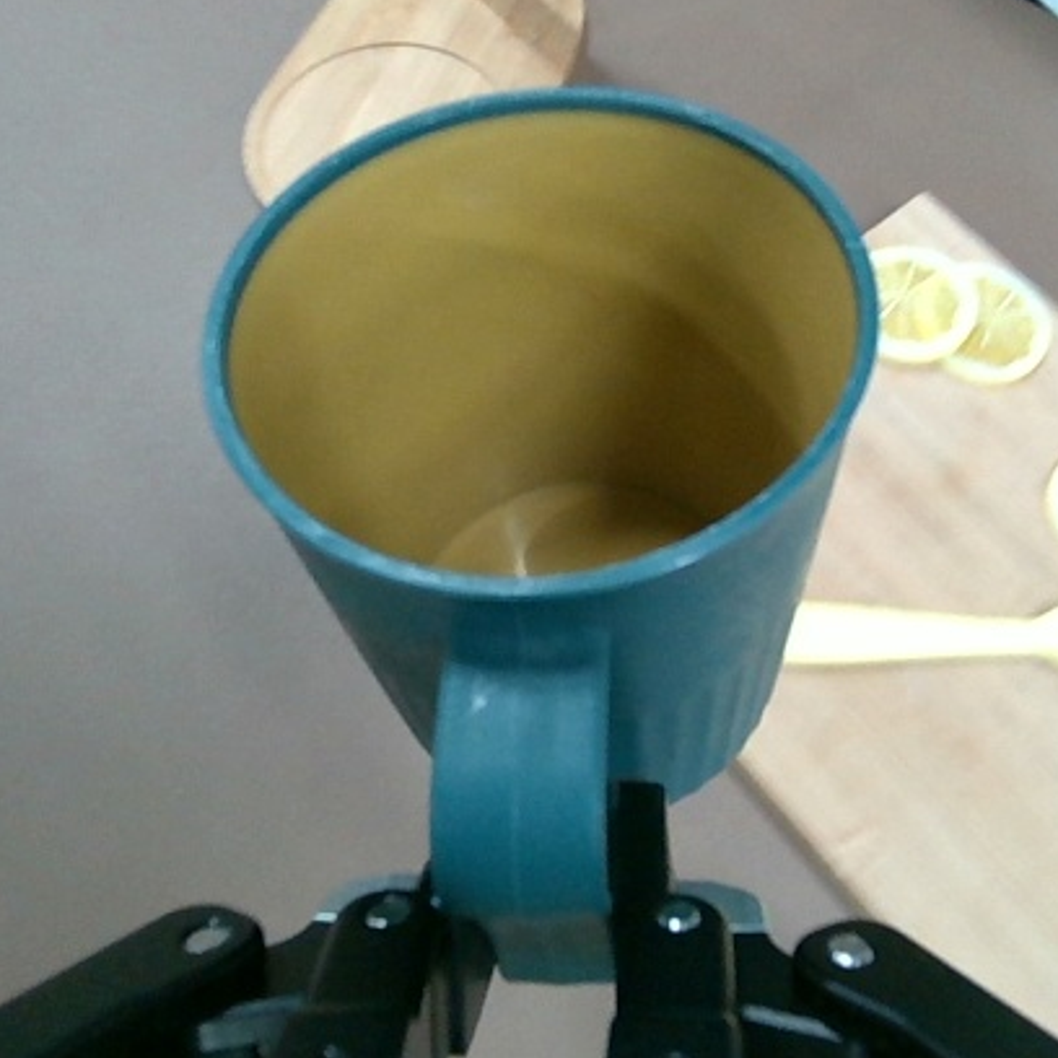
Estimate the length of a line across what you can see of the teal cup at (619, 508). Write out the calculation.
Real size ≈ 10.7 cm
Endpoints: (432, 111), (735, 754)
Apparent size = √((735 − 432)² + (754 − 111)²) = 711 px
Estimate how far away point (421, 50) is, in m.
0.508
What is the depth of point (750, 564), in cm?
10.8
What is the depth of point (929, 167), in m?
0.493
